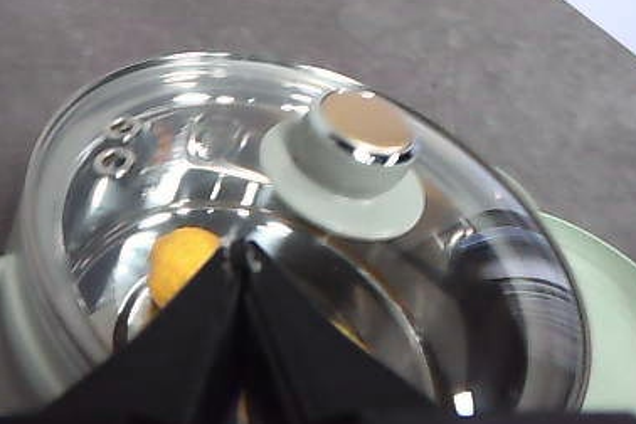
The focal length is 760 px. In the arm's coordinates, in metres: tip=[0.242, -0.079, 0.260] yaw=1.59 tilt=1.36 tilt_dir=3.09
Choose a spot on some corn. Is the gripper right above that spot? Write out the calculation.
Corn: pixel (180, 259)
Spot straight below the gripper: below the picture
Offset right in the picture ≈ 0.017 m
Offset up in the picture ≈ 0.171 m
Picture right, in the arm's axes = (cos(yaw), sin(yaw)) = (cos(1.59), sin(1.59)) = (-0.019, 1.000)
Picture up, in the arm's axes = (-sin(yaw), cos(yaw)) = (-1.000, -0.019)
Move = offset right * picture right + offset up * picture up = 0.017 * (-0.019, 1.000) + 0.171 * (-1.000, -0.019) = (-0.171, 0.014) m
Target = tip + move = (0.242, -0.079) + (-0.171, 0.014) = (0.071, -0.065) m
Length of the move = sqrt((-0.171)^2 + 0.014^2) = 0.172 m
Lined up (within 0.02 m)? 0.172 >= 0.02, so no
